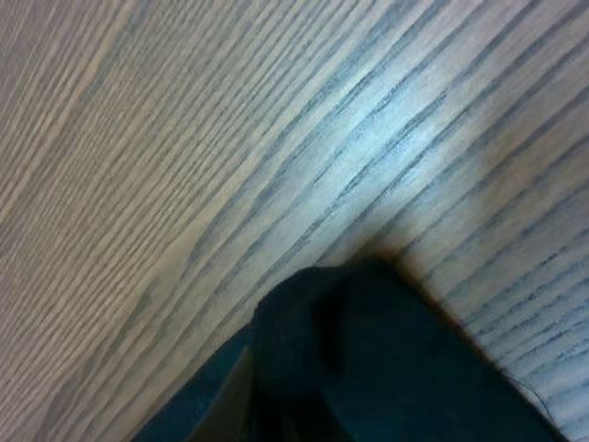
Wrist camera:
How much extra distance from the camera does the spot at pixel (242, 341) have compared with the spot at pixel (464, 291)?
1.3 in

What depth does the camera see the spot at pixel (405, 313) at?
5.8 in

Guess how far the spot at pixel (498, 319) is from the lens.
5.4 in

